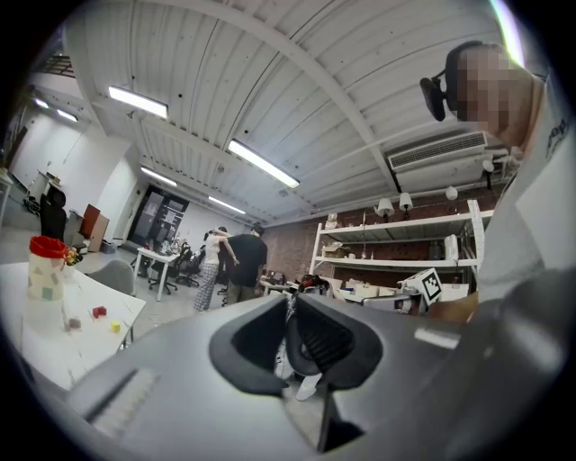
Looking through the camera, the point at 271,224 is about 5.00 m away.
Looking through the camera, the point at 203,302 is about 1.97 m away.
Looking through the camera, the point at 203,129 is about 1.74 m away.
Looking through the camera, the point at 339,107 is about 1.17 m away.
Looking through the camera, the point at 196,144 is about 1.92 m away.
